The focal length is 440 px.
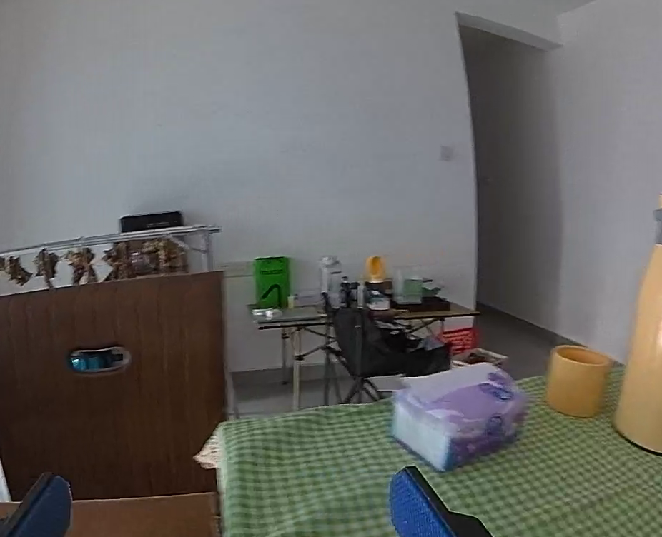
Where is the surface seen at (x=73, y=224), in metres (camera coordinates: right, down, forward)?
(-1.364, -0.289, 2.087)

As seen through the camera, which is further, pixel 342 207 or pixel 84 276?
pixel 342 207

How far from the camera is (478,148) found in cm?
409.0

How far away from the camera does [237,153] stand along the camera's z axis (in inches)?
91.25

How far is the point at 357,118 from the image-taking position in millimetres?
2499

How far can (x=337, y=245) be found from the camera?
8.321 feet

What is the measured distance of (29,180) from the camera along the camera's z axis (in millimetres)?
1982

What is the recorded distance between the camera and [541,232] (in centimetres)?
347.3

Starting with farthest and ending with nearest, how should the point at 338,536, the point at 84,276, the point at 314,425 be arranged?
the point at 84,276 → the point at 314,425 → the point at 338,536

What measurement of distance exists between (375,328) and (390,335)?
12.7 centimetres

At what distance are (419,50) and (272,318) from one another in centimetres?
194.4

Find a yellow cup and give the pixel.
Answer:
(578,380)

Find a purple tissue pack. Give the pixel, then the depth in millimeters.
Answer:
(460, 412), 422 millimeters

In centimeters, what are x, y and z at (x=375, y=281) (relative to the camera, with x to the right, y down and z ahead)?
(23.8, 6.6, 234.5)

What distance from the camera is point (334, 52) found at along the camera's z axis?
7.917 ft

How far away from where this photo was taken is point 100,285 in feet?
1.915

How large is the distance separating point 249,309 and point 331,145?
3.454ft

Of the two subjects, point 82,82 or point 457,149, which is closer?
point 82,82

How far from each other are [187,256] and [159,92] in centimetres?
101.5
